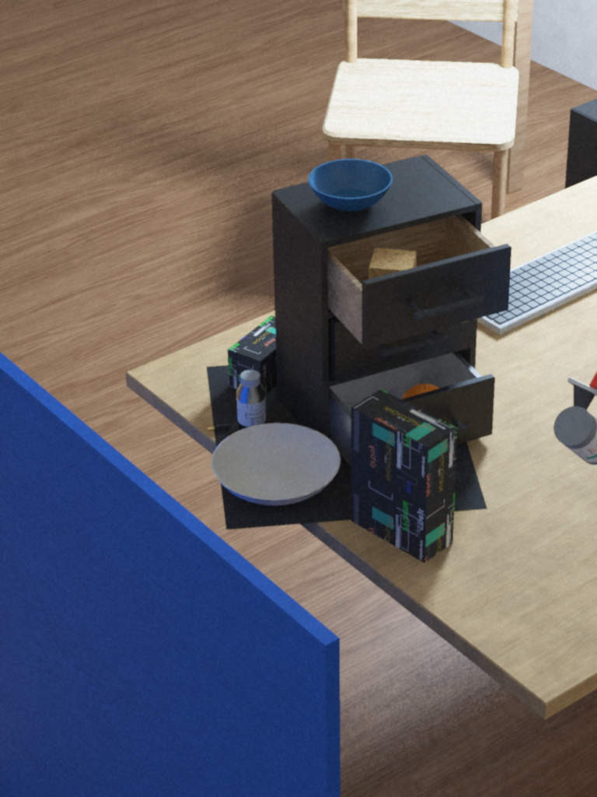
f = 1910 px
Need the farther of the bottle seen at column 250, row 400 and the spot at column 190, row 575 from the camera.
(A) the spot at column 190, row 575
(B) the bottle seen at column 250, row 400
B

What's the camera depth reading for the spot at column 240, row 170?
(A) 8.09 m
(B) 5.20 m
B

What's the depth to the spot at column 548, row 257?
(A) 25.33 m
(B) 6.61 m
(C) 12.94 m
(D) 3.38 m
D

